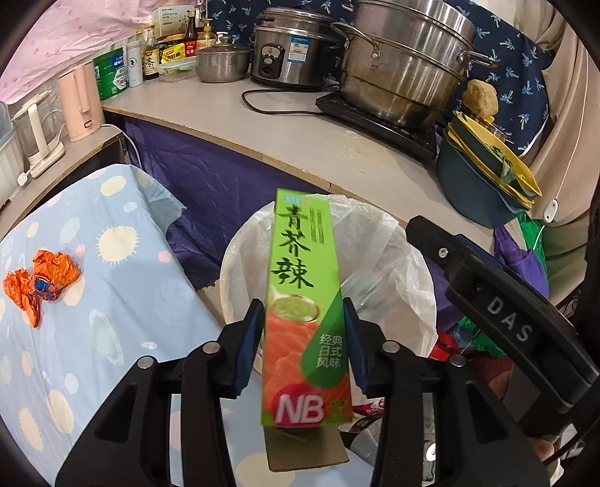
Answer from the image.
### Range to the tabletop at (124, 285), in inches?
From where the picture was taken, the tabletop at (124, 285) is about 8.1 in away.

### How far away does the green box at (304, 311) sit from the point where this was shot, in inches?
The camera's distance to the green box at (304, 311) comes out to 4.0 in.

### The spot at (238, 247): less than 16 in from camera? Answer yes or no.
yes

